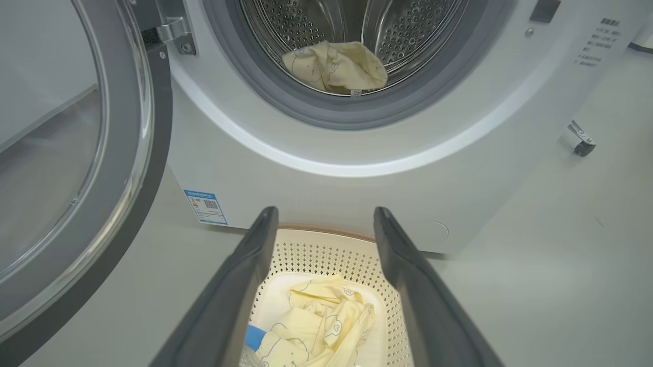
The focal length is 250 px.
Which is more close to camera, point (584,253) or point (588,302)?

point (588,302)

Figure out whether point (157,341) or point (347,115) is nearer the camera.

point (347,115)

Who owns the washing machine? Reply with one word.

Unknown

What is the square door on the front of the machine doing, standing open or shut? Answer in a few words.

The door is round, and open

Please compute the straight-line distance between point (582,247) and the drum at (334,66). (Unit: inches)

roughly 29.4 inches

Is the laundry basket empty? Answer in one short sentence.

No, there is fabric in the basket.

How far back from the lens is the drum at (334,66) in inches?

roughly 15.3 inches

